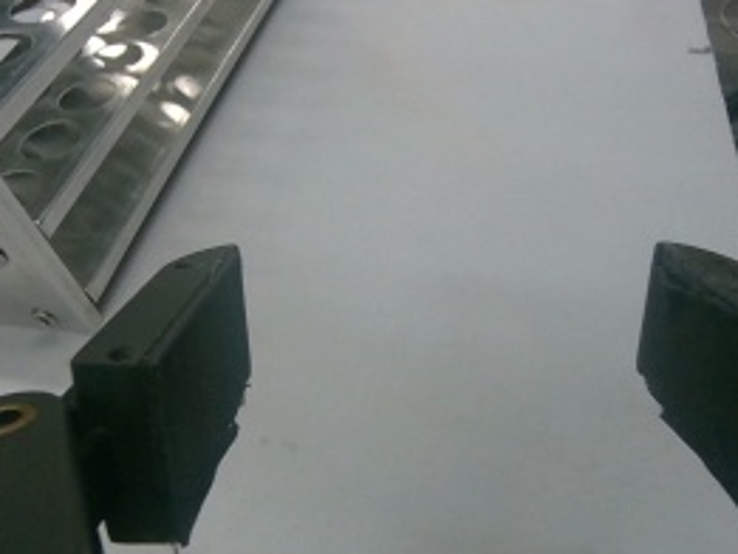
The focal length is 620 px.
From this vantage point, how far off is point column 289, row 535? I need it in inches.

6 in

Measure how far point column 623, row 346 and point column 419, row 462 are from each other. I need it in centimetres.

7 cm

